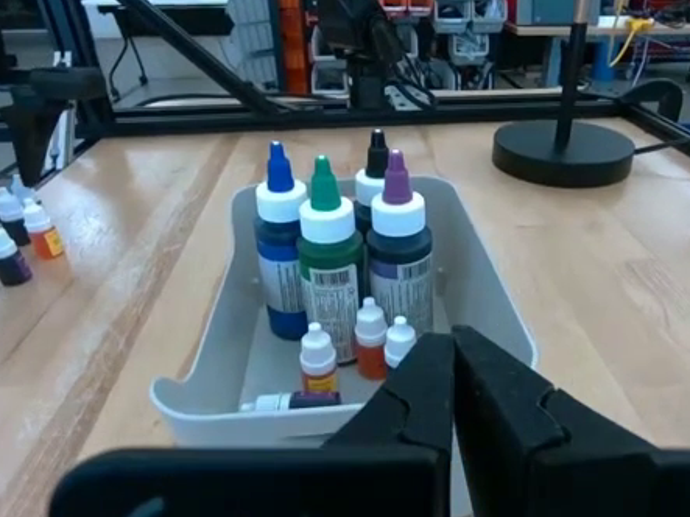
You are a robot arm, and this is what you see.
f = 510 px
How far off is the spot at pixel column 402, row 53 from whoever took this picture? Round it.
about 26 inches
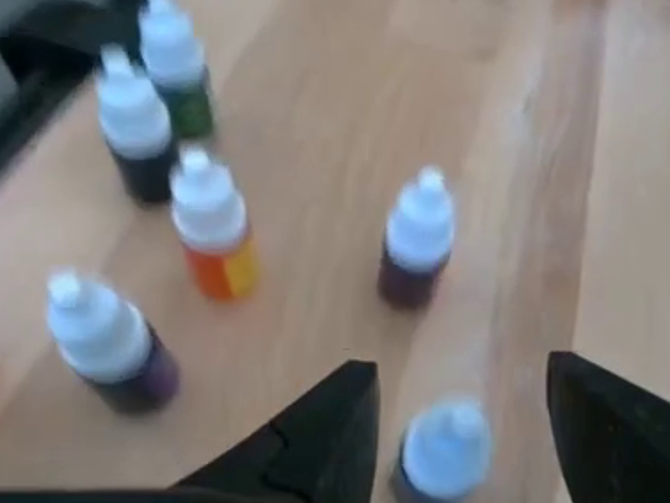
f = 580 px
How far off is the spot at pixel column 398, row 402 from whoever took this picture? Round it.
about 6 inches
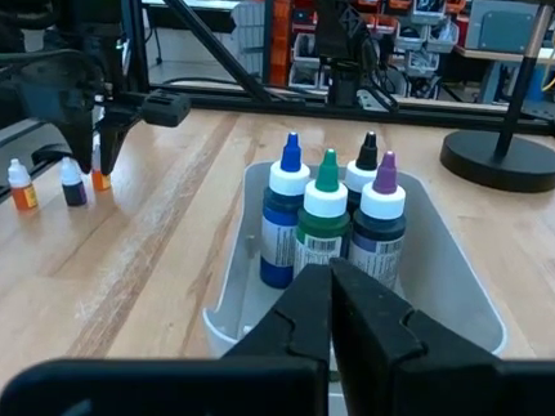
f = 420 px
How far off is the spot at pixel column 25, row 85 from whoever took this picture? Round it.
about 14 inches
